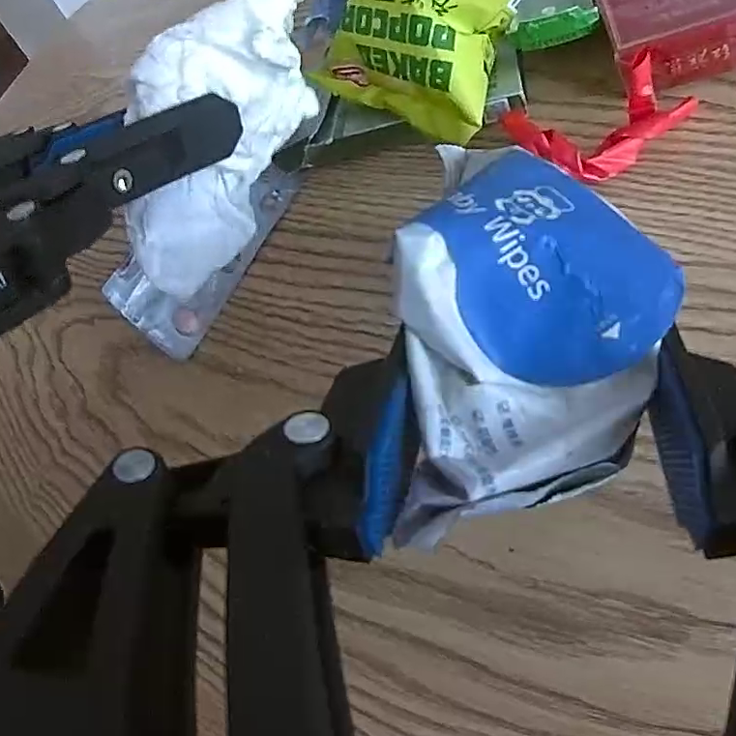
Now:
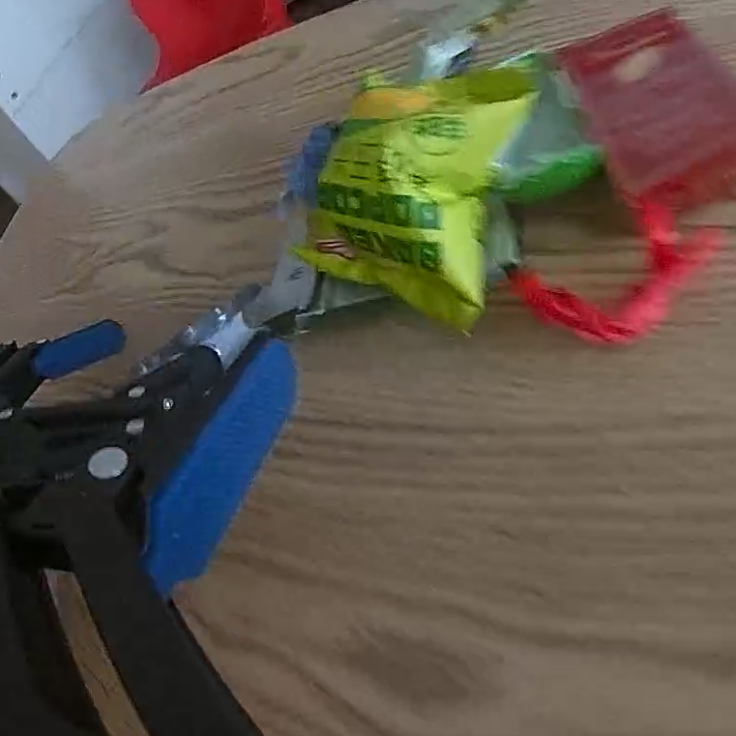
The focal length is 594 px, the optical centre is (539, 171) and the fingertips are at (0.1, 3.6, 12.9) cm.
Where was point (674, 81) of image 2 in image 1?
out of view
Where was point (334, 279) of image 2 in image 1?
[345, 105]
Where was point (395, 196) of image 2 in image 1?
[415, 16]
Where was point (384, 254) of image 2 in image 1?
[397, 74]
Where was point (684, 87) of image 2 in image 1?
out of view
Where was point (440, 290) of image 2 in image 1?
[444, 110]
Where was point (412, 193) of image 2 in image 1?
[431, 16]
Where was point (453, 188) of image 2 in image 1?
[468, 21]
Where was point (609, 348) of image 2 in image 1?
[582, 184]
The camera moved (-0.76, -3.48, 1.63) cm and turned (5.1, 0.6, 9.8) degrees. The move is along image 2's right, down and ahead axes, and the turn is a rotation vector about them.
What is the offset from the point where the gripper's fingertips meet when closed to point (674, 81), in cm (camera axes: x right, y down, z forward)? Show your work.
In image 1: out of view, so can't triangulate
Depth ≈ 20.8 cm
Right of the camera ≈ 4.9 cm
Down from the camera ≈ -3.2 cm
Offset = (right, down, depth) - fingertips = (4.9, -3.2, 20.8) - (0.1, 3.6, 12.9) = (4.8, -6.8, 7.9) cm
Is that point where the fingertips would close? no
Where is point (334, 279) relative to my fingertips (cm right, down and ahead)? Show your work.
In image 1: (345, 105)
Lens distortion: too large to triangulate
Depth ≈ 21.7 cm
Right of the camera ≈ -7.9 cm
Down from the camera ≈ 4.2 cm
Offset = (right, down, depth) - fingertips = (-7.9, 4.2, 21.7) - (0.1, 3.6, 12.9) = (-8.0, 0.6, 8.8) cm
Is that point where the fingertips would close? no
